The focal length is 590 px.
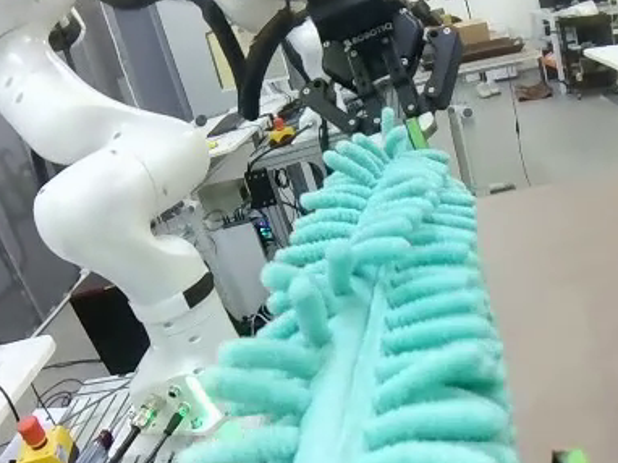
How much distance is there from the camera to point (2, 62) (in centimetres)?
66.3

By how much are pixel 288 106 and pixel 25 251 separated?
220.0 cm

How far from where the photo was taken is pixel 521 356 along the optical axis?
0.50m

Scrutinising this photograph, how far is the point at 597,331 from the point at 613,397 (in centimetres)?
9.6

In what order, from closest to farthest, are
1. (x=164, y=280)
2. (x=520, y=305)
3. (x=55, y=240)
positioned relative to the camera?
1. (x=520, y=305)
2. (x=55, y=240)
3. (x=164, y=280)

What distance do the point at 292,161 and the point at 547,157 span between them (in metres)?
1.98

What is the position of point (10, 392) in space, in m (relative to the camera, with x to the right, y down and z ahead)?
(-0.492, 0.244, 0.837)

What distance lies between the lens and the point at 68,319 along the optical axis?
3539mm

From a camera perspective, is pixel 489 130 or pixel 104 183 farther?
pixel 489 130

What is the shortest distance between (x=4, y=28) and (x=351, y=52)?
491 mm

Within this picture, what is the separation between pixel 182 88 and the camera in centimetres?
592.4

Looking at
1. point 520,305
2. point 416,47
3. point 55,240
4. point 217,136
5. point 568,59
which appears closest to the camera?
point 416,47

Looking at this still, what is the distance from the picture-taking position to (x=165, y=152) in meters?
0.71

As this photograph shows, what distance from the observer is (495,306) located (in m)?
0.59

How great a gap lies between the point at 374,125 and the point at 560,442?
11.00 inches

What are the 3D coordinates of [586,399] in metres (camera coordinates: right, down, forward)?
(0.225, 0.134, 0.422)

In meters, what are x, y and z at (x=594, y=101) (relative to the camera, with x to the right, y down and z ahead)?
(2.317, -1.135, 4.338)

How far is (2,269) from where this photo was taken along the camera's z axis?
136.67 inches

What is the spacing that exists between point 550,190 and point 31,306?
367.2 centimetres

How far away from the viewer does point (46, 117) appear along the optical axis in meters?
0.68

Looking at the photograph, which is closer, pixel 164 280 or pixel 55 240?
pixel 55 240

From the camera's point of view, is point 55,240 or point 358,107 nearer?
point 358,107

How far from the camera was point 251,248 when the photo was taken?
2447 mm
